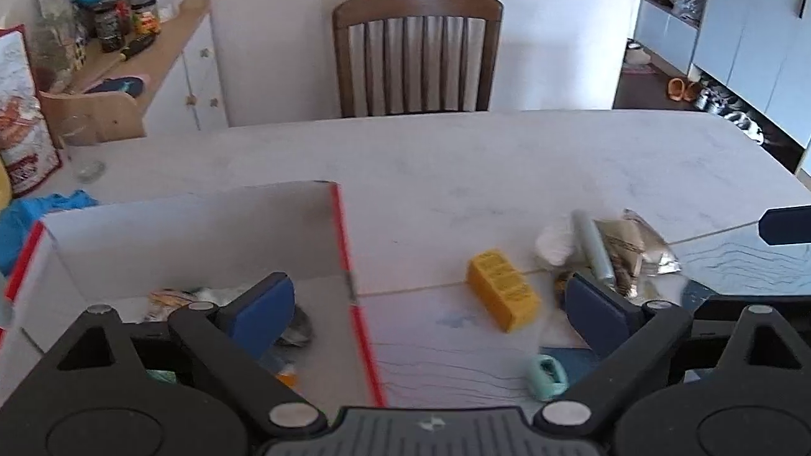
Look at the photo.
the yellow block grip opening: 4.6 centimetres
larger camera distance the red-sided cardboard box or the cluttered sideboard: The cluttered sideboard
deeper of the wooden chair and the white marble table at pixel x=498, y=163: The wooden chair
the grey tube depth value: 39.7 centimetres
